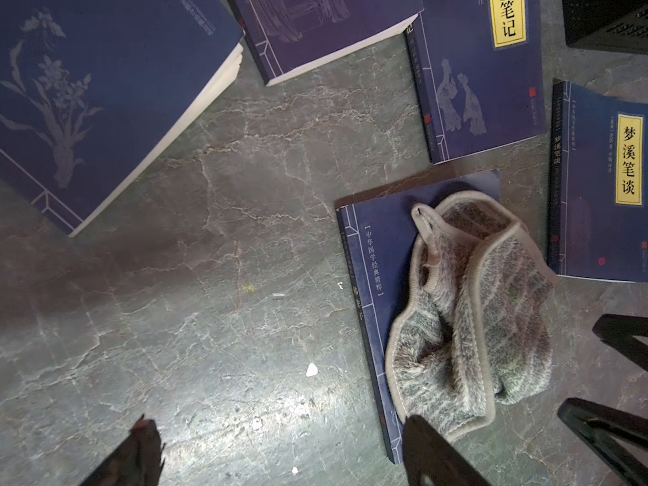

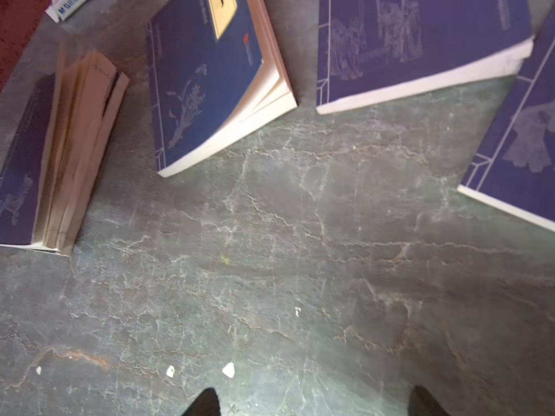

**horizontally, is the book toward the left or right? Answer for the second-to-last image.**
right

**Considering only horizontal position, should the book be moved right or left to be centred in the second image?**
left

